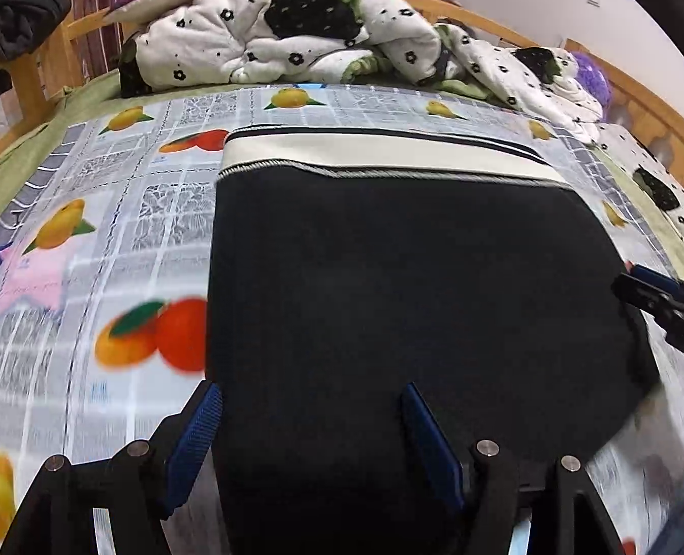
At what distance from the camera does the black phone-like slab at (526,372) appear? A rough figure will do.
No black phone-like slab in this image.

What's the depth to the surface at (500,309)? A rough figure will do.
15 centimetres.

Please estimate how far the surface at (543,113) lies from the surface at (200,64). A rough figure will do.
78 centimetres.

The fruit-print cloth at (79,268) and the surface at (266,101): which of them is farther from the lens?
The surface at (266,101).

